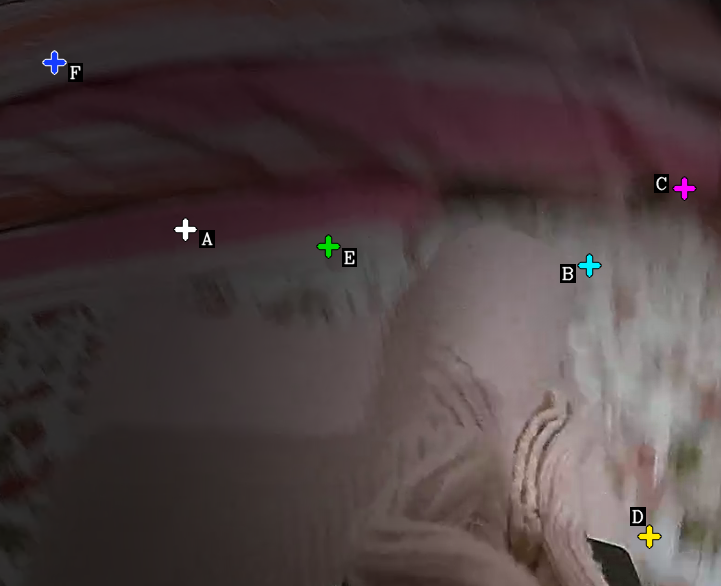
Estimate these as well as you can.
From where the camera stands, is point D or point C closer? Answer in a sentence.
Looking at point D and point C, the camera sits closer to point D.
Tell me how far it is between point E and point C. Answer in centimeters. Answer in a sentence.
The distance from point E to point C is 34.1cm.
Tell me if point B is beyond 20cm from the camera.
yes
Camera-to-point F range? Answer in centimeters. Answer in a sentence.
Relative to the camera, point F sits at a depth of 38.7cm.
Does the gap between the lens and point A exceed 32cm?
yes
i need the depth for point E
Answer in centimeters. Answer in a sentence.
The distance from the camera to point E is 41.9cm.
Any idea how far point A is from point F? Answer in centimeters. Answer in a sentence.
A straight line from point A to point F would be 18.6cm long.
